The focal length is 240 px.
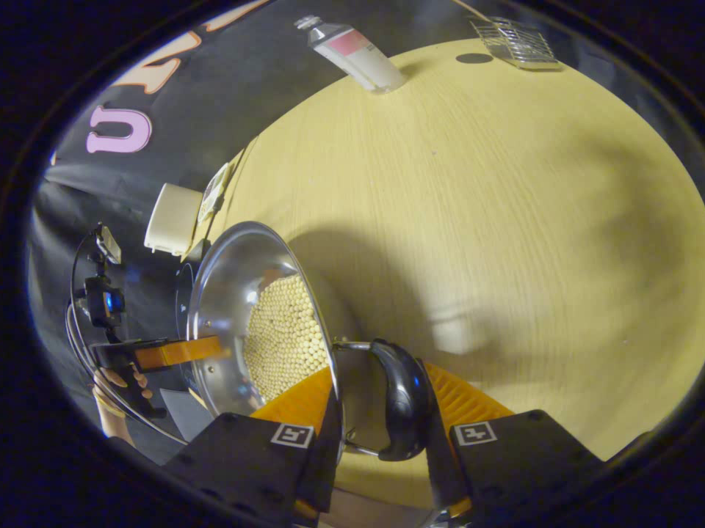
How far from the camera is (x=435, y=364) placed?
0.145 m

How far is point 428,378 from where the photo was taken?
10.3 centimetres

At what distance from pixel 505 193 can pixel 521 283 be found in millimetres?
74

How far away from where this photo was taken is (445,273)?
15.5cm

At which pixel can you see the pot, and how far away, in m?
(224, 293), 0.274 m

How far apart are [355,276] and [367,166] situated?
127 mm

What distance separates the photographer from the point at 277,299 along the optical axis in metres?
0.254

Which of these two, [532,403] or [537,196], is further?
[537,196]

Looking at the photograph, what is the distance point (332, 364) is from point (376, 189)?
173 millimetres

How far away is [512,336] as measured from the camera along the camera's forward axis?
117mm

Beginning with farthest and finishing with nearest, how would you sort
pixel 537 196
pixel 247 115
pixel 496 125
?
pixel 247 115, pixel 496 125, pixel 537 196

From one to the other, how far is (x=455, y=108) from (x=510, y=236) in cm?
16.5

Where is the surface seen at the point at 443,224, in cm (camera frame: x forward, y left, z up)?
(16.3, -6.7, 3.4)

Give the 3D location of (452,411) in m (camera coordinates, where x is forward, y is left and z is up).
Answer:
(0.073, -0.040, -0.071)

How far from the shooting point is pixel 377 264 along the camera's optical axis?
7.56 inches

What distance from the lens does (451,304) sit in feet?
0.486

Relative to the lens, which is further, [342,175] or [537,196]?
[342,175]

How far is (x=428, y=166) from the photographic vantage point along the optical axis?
7.06 inches
